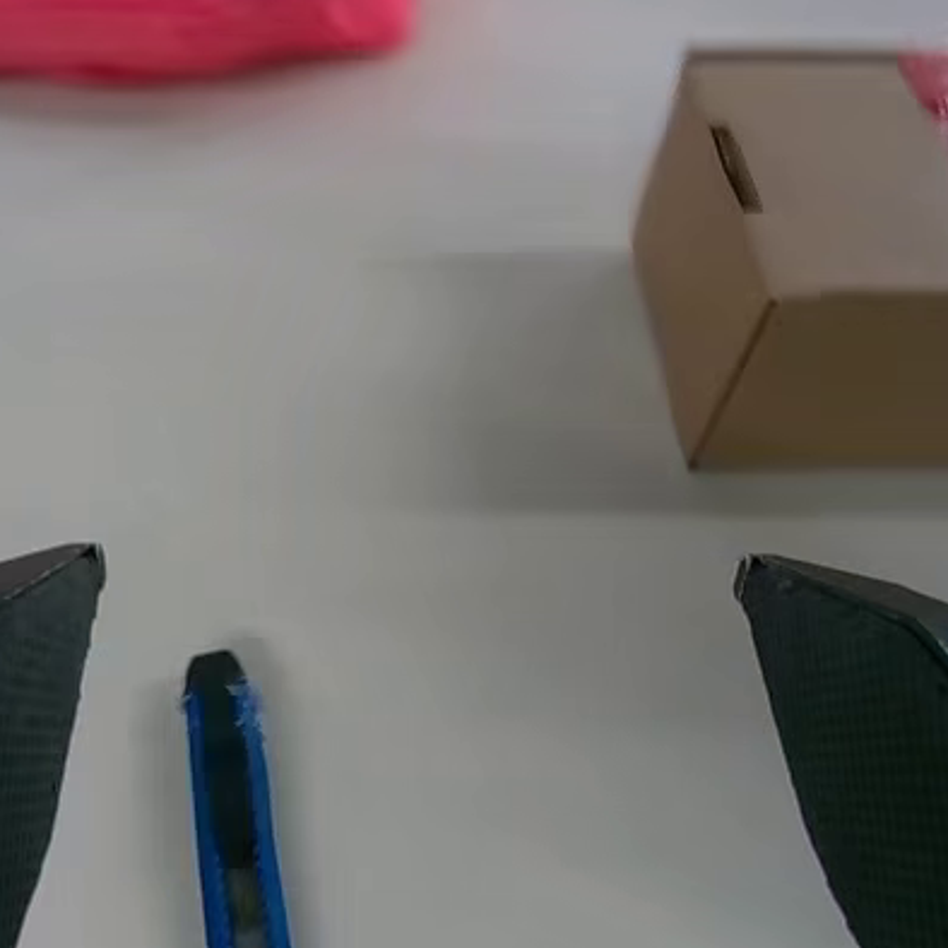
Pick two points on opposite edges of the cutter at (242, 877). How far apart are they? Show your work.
Real size ≈ 1.5 cm
Endpoints: (200, 884), (279, 872)
Size in the image = √((279 − 200)² + (884 − 872)²) = 80 px
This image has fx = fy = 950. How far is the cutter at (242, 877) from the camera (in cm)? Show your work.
Distance from the camera = focal length × real size ÷ size in the image = 950 × 1.5 ÷ 80 = 17.8 cm
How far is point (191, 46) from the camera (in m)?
0.321
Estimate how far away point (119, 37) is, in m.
0.327
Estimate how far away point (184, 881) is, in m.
0.178
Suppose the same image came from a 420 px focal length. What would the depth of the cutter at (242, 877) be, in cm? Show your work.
Distance from the camera = focal length × real size ÷ size in the image = 420 × 1.5 ÷ 80 = 7.9 cm
